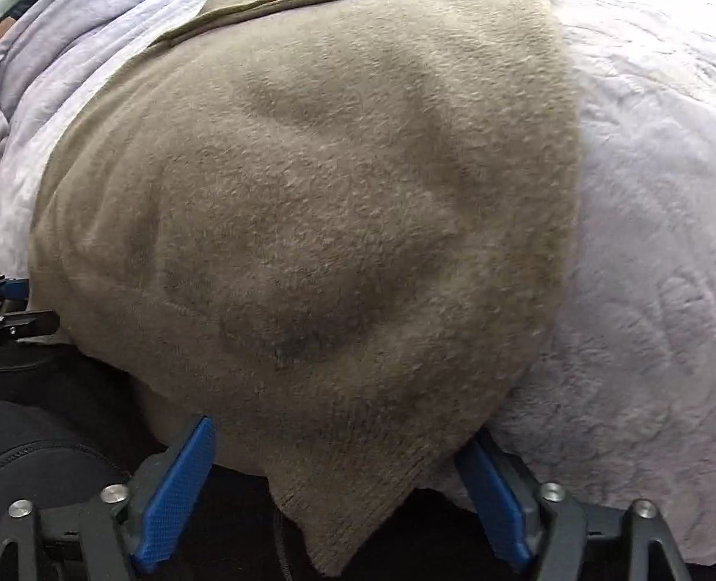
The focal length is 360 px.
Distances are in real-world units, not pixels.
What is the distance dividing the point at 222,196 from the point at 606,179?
0.404ft

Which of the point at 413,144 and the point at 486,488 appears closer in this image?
the point at 486,488

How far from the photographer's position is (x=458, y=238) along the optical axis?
93mm

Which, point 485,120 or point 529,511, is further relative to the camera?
point 485,120

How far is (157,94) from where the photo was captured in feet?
0.554

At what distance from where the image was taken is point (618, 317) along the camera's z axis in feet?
0.269

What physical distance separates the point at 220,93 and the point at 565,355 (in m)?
0.173

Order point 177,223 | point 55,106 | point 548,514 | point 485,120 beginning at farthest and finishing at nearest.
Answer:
point 55,106
point 177,223
point 485,120
point 548,514

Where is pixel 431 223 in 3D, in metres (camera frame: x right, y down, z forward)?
(0.020, -0.018, 0.095)

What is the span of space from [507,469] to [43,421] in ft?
0.751

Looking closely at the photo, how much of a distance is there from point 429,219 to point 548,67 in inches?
2.77

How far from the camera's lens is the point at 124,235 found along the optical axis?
14.6 cm

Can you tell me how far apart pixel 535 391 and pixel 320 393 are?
65 mm

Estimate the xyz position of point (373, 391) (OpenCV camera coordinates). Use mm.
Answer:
(5, 28, 98)

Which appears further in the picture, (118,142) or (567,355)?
(118,142)

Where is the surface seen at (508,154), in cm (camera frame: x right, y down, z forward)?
(4.1, -3.8, 8.8)

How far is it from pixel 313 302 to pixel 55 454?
0.151 meters

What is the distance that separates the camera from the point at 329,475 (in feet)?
0.341

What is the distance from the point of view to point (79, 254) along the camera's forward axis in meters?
0.166

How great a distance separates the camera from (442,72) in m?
0.101

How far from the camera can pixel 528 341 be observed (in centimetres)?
8.6

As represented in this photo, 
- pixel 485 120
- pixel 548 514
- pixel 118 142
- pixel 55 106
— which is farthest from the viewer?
pixel 55 106

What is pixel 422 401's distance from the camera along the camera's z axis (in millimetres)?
95
